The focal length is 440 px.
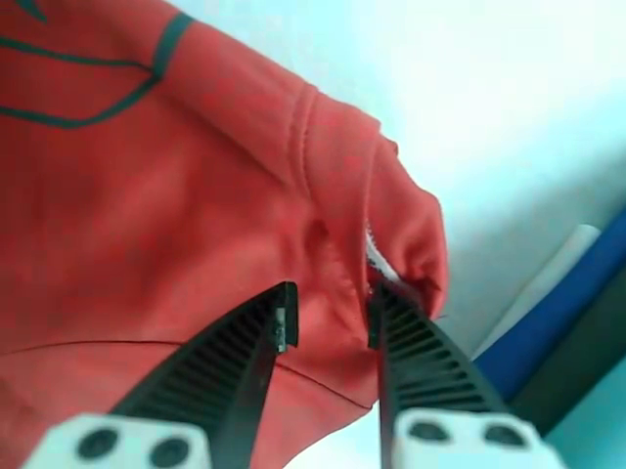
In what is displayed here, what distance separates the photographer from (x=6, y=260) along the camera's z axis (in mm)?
151

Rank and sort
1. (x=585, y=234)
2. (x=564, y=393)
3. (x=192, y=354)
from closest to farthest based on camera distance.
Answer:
(x=192, y=354) < (x=564, y=393) < (x=585, y=234)

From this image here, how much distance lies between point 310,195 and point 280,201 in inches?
0.45

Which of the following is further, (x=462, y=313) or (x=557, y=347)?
(x=462, y=313)

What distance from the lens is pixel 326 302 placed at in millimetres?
155

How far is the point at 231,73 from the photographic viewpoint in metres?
0.122

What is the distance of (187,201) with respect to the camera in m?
0.145

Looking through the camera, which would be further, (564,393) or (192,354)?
(564,393)

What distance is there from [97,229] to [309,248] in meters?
0.071

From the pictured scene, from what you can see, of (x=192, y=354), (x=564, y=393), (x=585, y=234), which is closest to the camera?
(x=192, y=354)

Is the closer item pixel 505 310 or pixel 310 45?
pixel 310 45

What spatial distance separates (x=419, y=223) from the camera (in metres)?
0.133

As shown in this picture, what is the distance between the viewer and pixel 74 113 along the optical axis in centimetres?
13.3

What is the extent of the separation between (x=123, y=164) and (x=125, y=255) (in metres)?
0.032

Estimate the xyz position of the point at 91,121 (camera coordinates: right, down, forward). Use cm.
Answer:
(-7.0, -3.4, 13.3)

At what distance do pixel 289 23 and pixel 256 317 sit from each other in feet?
0.274

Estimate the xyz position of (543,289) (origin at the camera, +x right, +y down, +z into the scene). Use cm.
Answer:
(7.5, 1.9, 15.1)

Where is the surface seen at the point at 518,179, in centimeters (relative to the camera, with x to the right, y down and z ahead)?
(6.4, -1.8, 14.4)

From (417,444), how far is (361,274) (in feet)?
0.236

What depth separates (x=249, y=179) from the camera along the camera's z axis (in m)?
0.141

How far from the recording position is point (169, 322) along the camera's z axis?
159mm

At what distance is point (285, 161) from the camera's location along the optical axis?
5.20 inches

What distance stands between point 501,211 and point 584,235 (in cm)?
2.7
